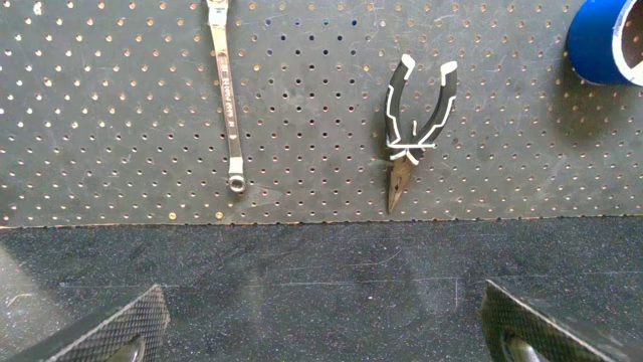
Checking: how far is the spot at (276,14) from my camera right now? around 28.8 cm
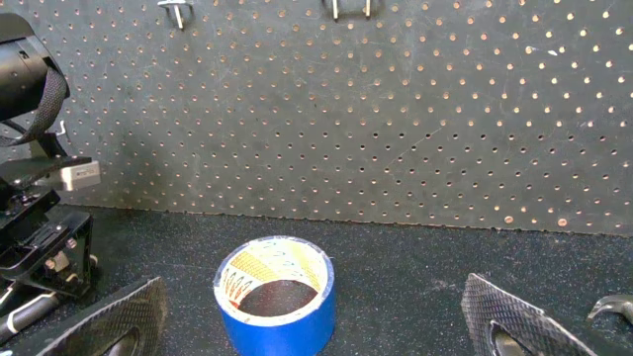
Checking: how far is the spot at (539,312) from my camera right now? around 7.0 cm
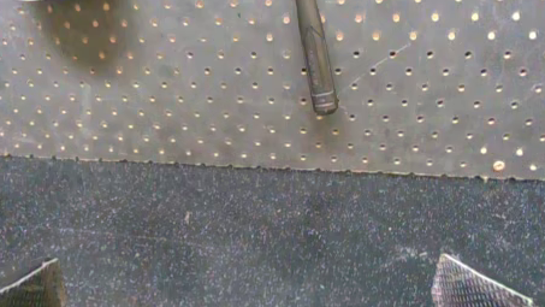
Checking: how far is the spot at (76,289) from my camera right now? around 25.9 cm
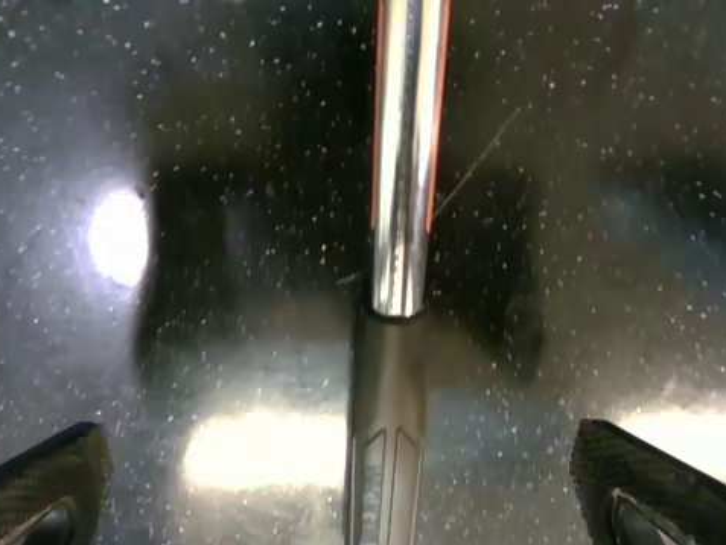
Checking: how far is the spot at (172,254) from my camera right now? around 9.8 cm
